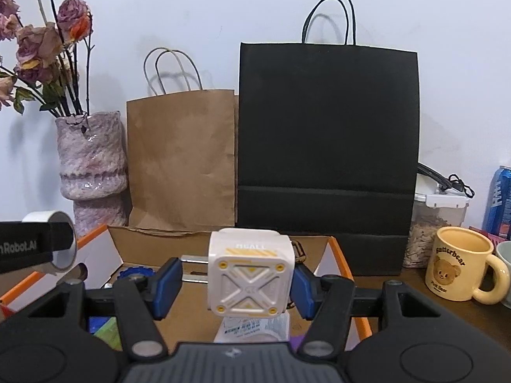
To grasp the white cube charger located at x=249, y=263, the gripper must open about 3.8 cm.
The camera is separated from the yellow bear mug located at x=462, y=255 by 28.3 cm.
